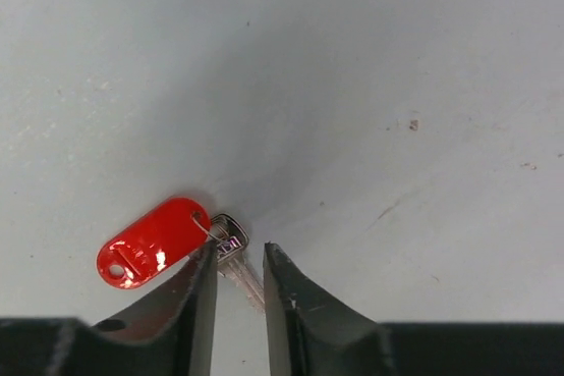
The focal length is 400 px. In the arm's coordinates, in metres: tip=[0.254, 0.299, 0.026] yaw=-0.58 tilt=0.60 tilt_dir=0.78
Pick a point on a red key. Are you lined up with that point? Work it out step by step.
Red key: pixel (167, 233)
Where the gripper would land, going straight down: (237, 245)
Offset right in the image ≈ -0.026 m
Offset up in the image ≈ 0.007 m
Image right, in the arm's axes = (cos(yaw), sin(yaw)) = (cos(-0.58), sin(-0.58)) = (0.836, -0.548)
Image up, in the arm's axes = (-sin(yaw), cos(yaw)) = (0.548, 0.836)
Move = offset right × image right + offset up × image up = -0.026 × (0.836, -0.548) + 0.007 × (0.548, 0.836) = (-0.018, 0.020) m
Target = tip + move = (0.254, 0.299) + (-0.018, 0.020) = (0.236, 0.319) m
Length of the move = √((-0.018)² + 0.020²) = 0.027 m
Lined up (within 0.02 m)? 0.027 ≥ 0.02, so no
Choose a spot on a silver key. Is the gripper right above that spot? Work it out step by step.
Silver key: pixel (232, 238)
Where the gripper would land, going straight down: (237, 245)
Offset right in the image ≈ -0.002 m
Offset up in the image ≈ 0.003 m
Image right, in the arm's axes = (cos(yaw), sin(yaw)) = (cos(-0.58), sin(-0.58)) = (0.836, -0.548)
Image up, in the arm's axes = (-sin(yaw), cos(yaw)) = (0.548, 0.836)
Move = offset right × image right + offset up × image up = -0.002 × (0.836, -0.548) + 0.003 × (0.548, 0.836) = (0.000, 0.004) m
Target = tip + move = (0.254, 0.299) + (0.000, 0.004) = (0.254, 0.303) m
Length of the move = √(0.000² + 0.004²) = 0.004 m
Lined up (within 0.02 m)? 0.004 < 0.02, so yes
